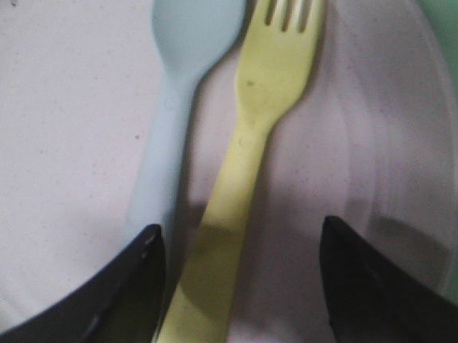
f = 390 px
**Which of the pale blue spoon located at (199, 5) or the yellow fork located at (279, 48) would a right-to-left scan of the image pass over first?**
the yellow fork

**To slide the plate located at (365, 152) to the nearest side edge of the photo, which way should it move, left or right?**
right

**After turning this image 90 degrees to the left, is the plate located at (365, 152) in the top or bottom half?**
top

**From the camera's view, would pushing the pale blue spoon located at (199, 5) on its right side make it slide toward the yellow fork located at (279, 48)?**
no

